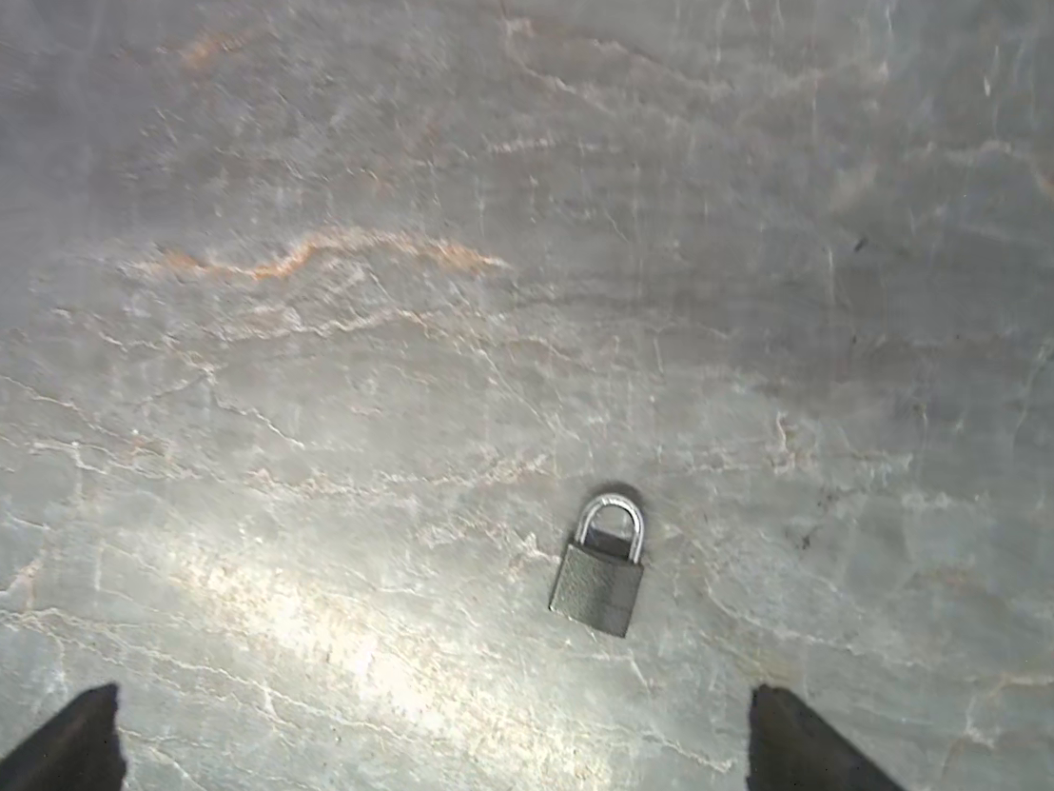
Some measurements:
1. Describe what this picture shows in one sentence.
A closed padlock with a dark body and a silver shackle lies on a grey, veined surface, with two dark gripper tips visible at the bottom corners.
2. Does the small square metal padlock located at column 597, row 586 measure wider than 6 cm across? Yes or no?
no
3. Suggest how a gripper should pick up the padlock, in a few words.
Grip the body by its opposite sides.
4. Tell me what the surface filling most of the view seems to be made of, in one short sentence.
It seems to be made of grey stone, or something patterned to look like it.
